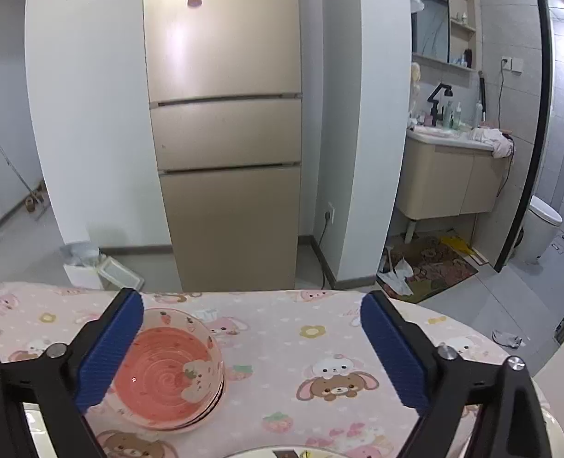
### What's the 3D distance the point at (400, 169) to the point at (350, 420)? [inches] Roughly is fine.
Around 44 in.

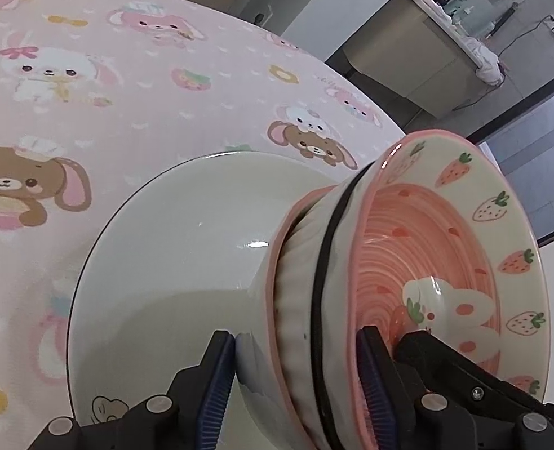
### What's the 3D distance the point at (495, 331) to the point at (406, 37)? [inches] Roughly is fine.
Around 54 in.

